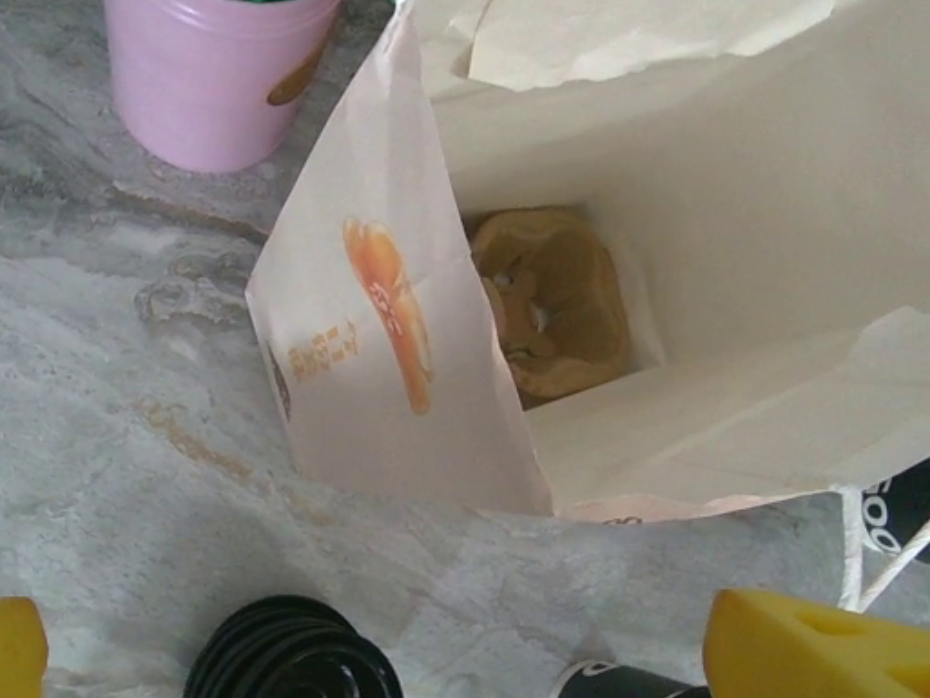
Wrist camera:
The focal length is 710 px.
Would a hand coming straight in from the left edge of the frame pass the cup's horizontal position before reaching the brown pastry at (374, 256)'s?
Answer: Yes
Trimming the picture strip by strip from its top, does the cup survive longer than the brown pastry?
Answer: No
Which direction, left or right in the image, do you nudge the brown pastry to move it farther from the cup?
Answer: Right
Considering only the cup and the brown pastry, is the brown pastry in the foreground or the background?
Answer: The foreground
If an object sitting exactly at the photo's centre swapped places with the pale paper bag at (720, 91), which way would that object move, right or left?
Answer: Right
Turning the camera which way, left or right, would succeed in moving the pale paper bag at (720, 91) toward the centre of the frame?
Answer: Right
